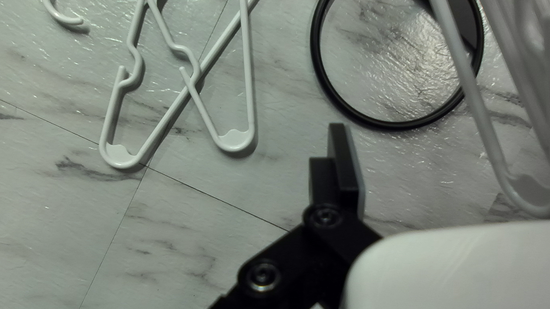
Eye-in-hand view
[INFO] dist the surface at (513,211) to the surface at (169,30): 0.367 meters
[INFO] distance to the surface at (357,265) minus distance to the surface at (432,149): -0.304 meters
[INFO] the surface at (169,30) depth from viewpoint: 0.352 meters
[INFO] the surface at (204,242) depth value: 0.377 meters
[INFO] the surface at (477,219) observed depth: 0.392 meters
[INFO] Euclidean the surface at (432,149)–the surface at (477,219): 0.085 meters
